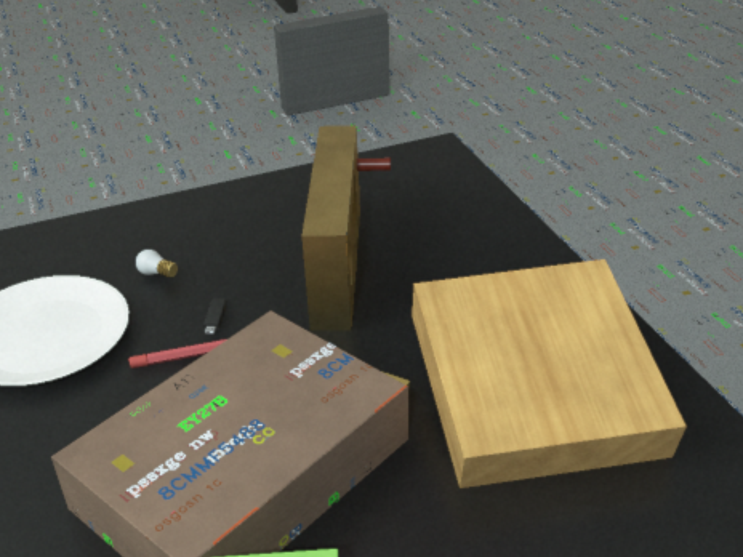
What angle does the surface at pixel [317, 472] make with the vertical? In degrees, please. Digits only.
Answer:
1
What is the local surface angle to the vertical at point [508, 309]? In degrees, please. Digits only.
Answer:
79
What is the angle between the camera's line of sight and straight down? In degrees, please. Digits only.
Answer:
54
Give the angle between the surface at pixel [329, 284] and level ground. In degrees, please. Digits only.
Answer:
90
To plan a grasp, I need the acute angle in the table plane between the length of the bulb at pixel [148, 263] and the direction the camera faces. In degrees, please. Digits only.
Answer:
60
